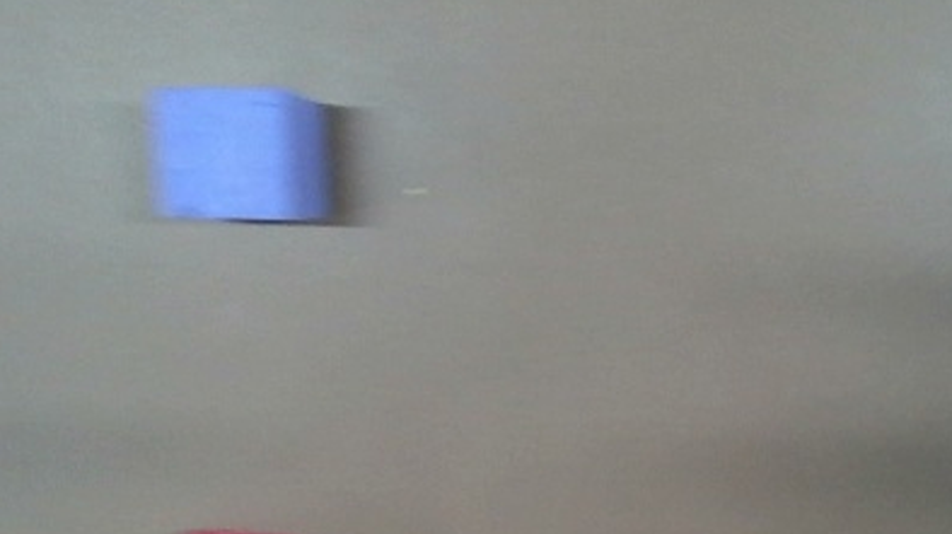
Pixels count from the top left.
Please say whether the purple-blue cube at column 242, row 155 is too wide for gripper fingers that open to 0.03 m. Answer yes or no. yes
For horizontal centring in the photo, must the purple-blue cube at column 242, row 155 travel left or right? right
